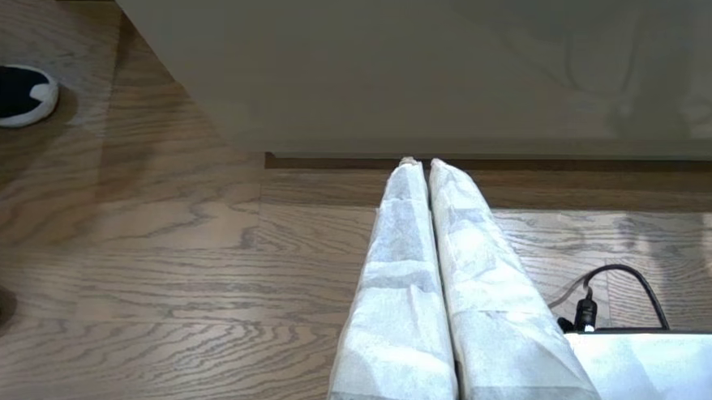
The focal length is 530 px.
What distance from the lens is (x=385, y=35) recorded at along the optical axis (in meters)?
0.550

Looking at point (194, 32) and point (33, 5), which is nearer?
point (194, 32)

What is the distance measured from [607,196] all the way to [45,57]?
1.124m

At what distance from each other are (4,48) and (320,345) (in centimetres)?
86.5

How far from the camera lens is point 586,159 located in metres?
0.911

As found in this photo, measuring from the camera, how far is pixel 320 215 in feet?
3.171

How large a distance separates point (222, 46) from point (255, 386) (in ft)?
1.864

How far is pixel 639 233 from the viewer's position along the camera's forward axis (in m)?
0.934

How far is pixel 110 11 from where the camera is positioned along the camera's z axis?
3.581 ft

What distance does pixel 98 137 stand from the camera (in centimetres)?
102.1

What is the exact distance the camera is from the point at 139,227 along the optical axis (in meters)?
0.969

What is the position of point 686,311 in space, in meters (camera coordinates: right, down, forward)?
(0.581, 0.196, 0.892)

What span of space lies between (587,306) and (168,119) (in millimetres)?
806

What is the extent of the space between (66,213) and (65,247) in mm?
63

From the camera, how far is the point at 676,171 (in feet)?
3.158

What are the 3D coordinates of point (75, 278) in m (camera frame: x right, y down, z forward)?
(-0.493, 0.138, 0.947)

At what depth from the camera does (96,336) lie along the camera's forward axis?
0.918 m

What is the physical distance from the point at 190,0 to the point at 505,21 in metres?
0.306

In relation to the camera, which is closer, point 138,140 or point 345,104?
point 345,104

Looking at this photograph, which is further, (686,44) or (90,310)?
(90,310)

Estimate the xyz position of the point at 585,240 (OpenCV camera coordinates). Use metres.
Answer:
(0.417, 0.073, 0.935)
